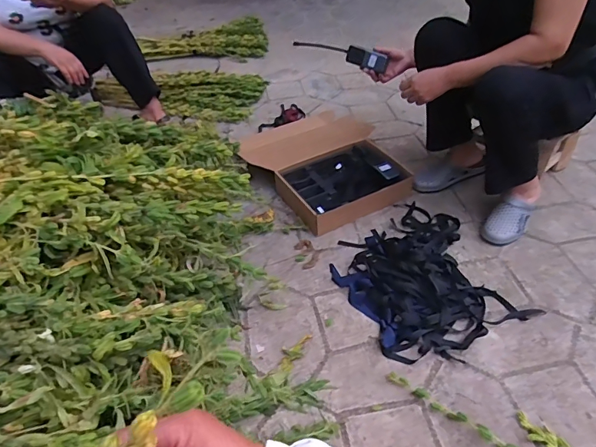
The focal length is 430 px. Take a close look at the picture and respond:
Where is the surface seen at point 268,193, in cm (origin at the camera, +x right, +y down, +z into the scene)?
(-9.0, -9.1, 132.2)

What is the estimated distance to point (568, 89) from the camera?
962mm

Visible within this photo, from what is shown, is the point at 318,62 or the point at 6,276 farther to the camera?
the point at 318,62

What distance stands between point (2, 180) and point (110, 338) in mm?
339

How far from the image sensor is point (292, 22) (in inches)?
90.22

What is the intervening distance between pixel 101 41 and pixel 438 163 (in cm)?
120.3

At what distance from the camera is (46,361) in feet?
1.977

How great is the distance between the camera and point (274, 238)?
1.202 meters

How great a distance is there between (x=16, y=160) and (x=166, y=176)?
9.38 inches

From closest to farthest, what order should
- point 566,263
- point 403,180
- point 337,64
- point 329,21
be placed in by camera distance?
point 566,263 → point 403,180 → point 337,64 → point 329,21

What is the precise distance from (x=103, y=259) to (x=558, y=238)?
1.082 metres

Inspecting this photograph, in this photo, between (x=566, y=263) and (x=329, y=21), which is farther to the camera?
(x=329, y=21)

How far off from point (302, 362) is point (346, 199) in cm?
48.8

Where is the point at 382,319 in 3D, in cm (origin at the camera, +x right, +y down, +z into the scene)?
(19.3, 21.9, 96.8)

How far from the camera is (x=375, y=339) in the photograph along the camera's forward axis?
0.938 m

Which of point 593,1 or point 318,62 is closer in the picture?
point 593,1

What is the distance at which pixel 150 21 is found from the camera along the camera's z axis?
7.967ft

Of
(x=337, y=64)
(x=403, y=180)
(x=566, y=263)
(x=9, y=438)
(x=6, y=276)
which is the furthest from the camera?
(x=337, y=64)

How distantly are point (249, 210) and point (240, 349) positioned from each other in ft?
1.623

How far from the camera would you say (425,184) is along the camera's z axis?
1.296 m

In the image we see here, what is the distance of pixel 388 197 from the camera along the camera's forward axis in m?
1.242

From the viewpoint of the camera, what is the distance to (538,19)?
933mm

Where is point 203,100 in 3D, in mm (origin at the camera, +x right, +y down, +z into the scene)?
(-380, -495, 1747)
